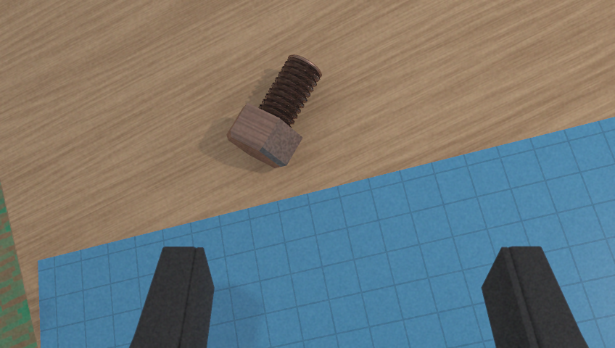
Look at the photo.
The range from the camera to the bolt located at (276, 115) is 25.1 cm.
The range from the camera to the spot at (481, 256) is 23.5 cm.
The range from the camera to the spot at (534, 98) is 25.2 cm.
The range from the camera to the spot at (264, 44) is 29.0 cm.
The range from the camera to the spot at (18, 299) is 107.3 cm.
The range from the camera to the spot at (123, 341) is 25.8 cm.
